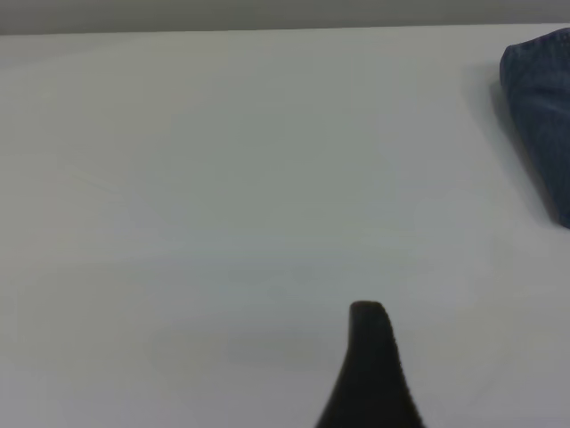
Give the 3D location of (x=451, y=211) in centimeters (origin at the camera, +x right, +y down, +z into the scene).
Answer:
(15.7, -0.9, 53.6)

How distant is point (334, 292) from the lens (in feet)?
1.589

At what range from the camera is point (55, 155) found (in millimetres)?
594

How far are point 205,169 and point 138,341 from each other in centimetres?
19.9

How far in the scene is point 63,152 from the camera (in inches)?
23.44

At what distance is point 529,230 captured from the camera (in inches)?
20.46

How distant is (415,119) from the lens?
0.619m

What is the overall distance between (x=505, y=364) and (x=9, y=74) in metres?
0.639

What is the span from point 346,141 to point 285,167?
7.6 cm

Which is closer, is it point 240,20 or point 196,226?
point 196,226

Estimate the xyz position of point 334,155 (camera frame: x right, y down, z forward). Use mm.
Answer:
(47, -71, 586)

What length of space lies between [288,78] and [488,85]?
0.787 ft

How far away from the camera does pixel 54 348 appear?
0.458 meters

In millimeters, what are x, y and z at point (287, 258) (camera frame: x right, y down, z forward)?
(-4, 35, 510)

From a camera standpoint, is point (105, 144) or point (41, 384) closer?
point (41, 384)

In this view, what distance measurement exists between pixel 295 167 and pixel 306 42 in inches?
8.66

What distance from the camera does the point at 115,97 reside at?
64.9 cm

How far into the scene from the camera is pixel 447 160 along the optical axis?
577 mm

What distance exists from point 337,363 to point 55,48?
54.4 cm

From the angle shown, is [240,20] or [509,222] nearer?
[509,222]

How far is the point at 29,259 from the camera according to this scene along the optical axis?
51.2cm
